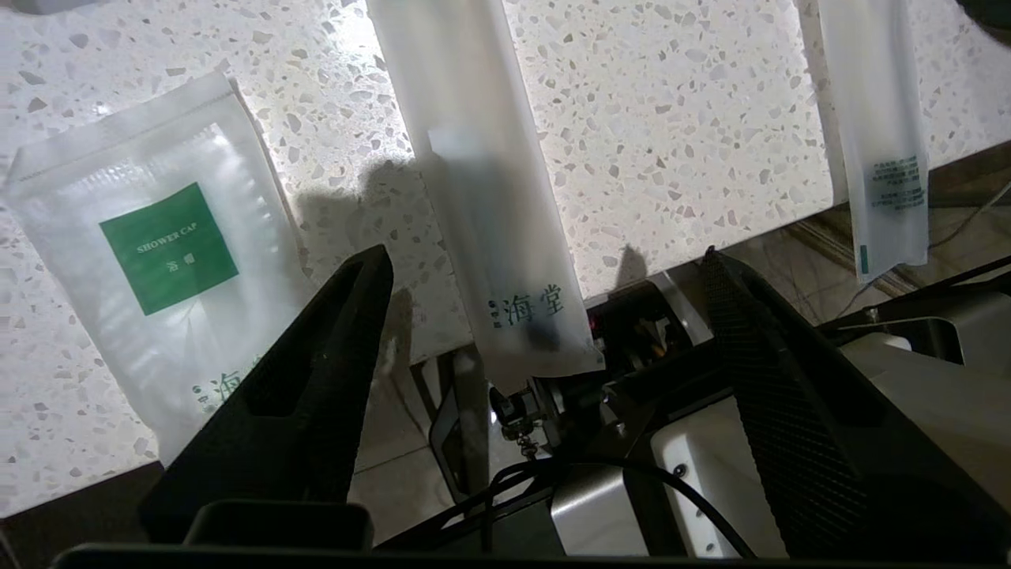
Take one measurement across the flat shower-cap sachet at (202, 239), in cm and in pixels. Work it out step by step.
Physical size: about 6.5 cm
Edge pixels: (77, 316), (279, 193)
Size in the image = sqrt((279 - 77)^2 + (316 - 193)^2) = 237 px
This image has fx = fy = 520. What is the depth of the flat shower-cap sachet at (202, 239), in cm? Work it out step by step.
Depth = focal length * physical size / size in the image = 520 * 6.5 / 237 = 14.3 cm
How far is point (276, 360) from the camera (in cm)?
8.7
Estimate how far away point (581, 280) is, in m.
0.174
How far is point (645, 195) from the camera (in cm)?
17.3
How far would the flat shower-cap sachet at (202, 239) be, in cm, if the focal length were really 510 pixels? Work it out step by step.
Depth = focal length * physical size / size in the image = 510 * 6.5 / 237 = 14.0 cm
